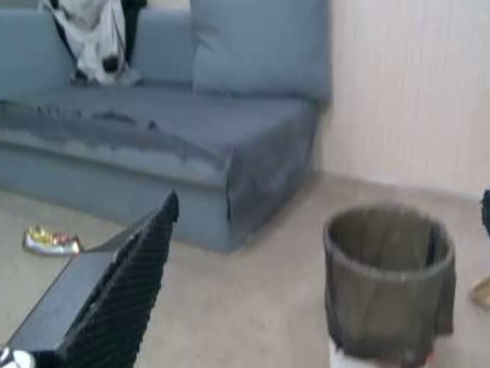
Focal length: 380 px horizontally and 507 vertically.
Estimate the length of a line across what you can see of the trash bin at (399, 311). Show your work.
True size ≈ 22.9 cm
Opposite edges: (326, 313), (452, 310)
Size in pixels = √((452 − 326)² + (313 − 310)²) = 126 px
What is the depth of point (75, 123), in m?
1.35
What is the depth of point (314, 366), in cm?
84.8
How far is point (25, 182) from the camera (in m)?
1.59
